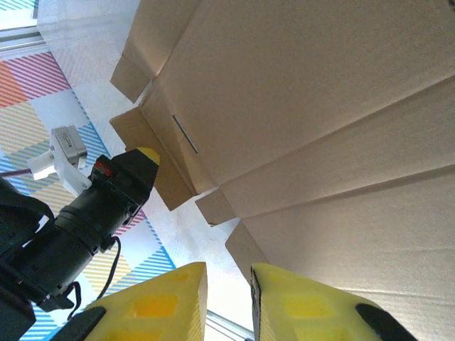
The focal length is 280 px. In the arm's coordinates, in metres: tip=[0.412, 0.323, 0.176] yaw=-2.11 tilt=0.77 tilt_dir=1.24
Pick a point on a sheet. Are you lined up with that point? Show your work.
Sheet: pixel (306, 92)
Where the gripper would land if it went straight down: (390, 124)
Gap right in the image ≈ -0.065 m
Gap up in the image ≈ 0.007 m
Image right, in the arm's axes = (cos(yaw), sin(yaw)) = (cos(-2.11), sin(-2.11)) = (-0.513, -0.858)
Image up, in the arm's axes = (-sin(yaw), cos(yaw)) = (0.858, -0.513)
Move = gap right × image right + gap up × image up = -0.065 × (-0.513, -0.858) + 0.007 × (0.858, -0.513) = (0.039, 0.052) m
Target = tip + move = (0.412, 0.323) + (0.039, 0.052) = (0.451, 0.375) m
Distance to move = √(0.039² + 0.052²) = 0.065 m
Lined up (within 0.02 m)? 0.065 ≥ 0.02, so no
